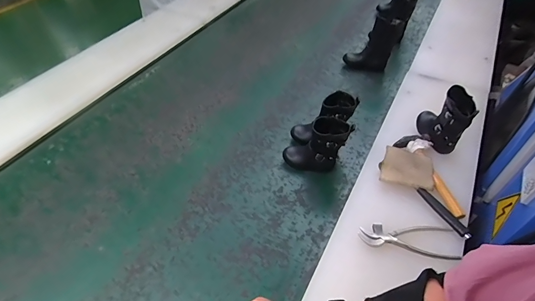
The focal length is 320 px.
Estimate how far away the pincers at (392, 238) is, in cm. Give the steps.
Edge pixels: (364, 242), (461, 256)
Physical size ≈ 20.1 cm
Size in pixels = √((461 − 364)² + (256 − 242)²) = 98 px
Depth = focal length × physical size / size in pixels = 320 × 20.1 / 98 = 65.6 cm
